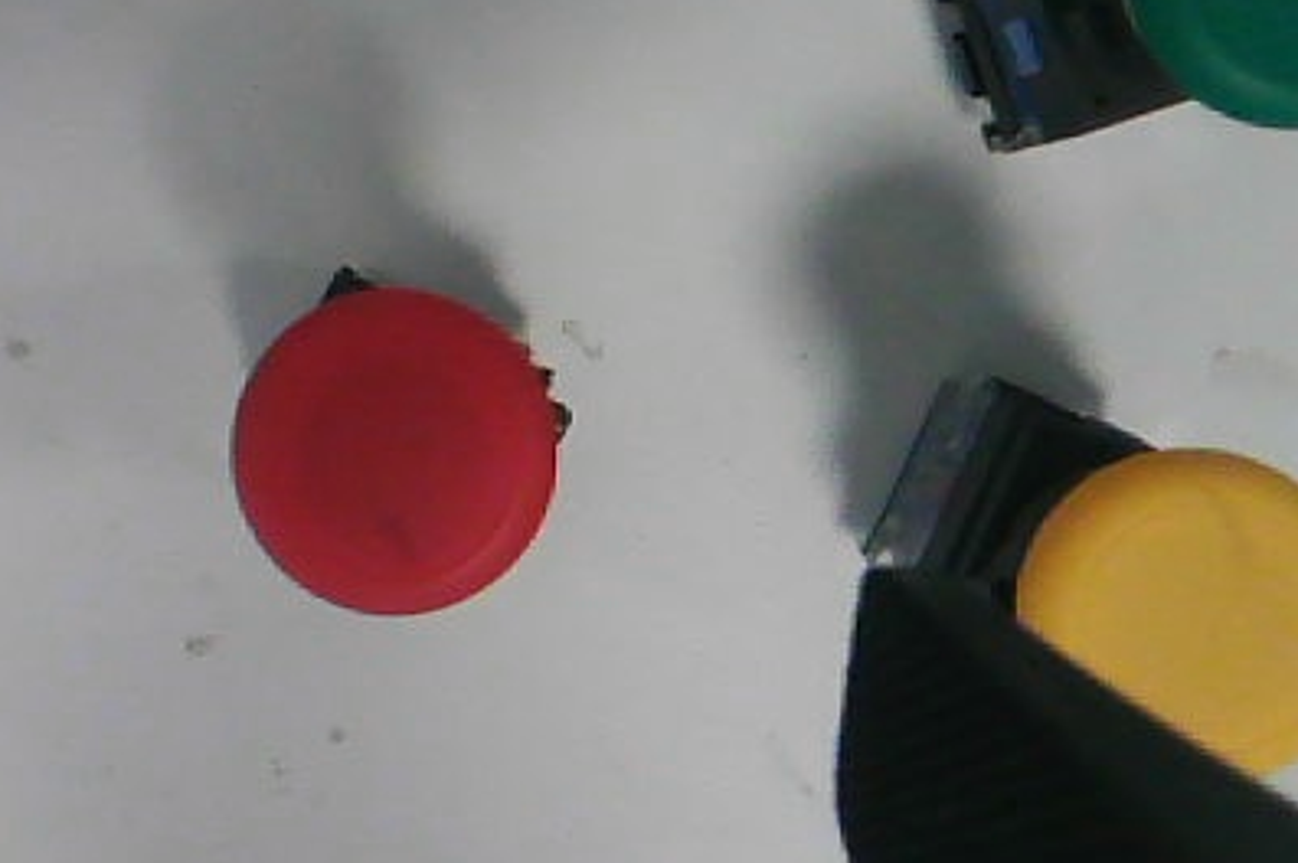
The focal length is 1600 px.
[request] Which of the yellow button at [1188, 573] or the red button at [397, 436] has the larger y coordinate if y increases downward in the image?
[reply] the yellow button
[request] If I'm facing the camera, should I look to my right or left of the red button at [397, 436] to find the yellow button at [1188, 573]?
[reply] left
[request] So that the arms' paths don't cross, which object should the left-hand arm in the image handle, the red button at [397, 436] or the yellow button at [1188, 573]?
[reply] the red button
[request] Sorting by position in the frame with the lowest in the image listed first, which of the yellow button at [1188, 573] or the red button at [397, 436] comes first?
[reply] the yellow button
